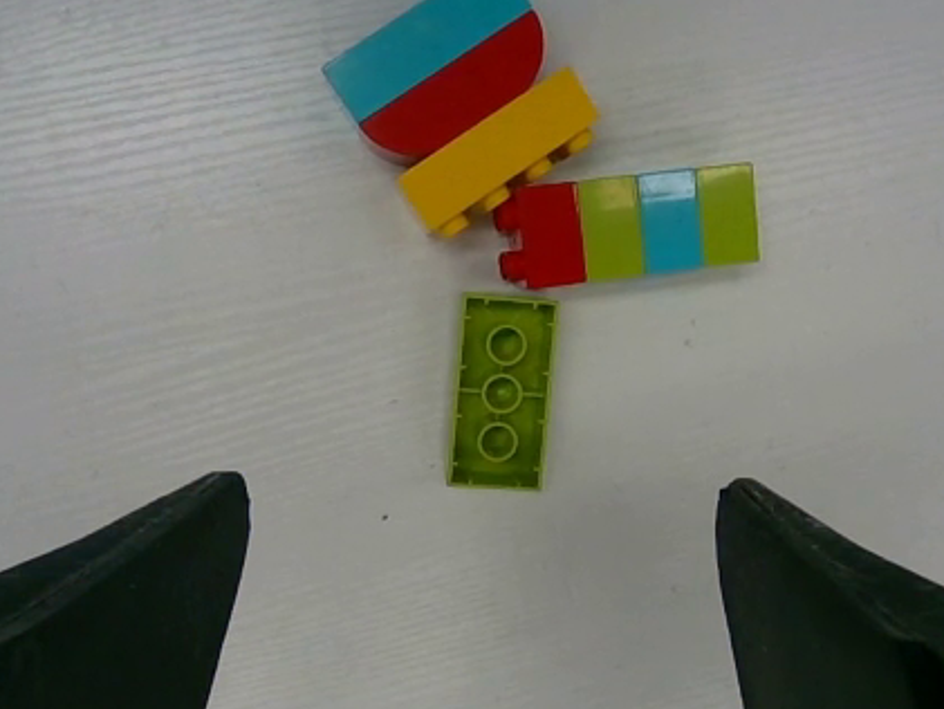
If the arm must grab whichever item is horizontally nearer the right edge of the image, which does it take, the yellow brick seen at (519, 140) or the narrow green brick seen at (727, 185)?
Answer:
the narrow green brick
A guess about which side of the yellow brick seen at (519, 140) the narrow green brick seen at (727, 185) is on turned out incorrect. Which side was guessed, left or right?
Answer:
left
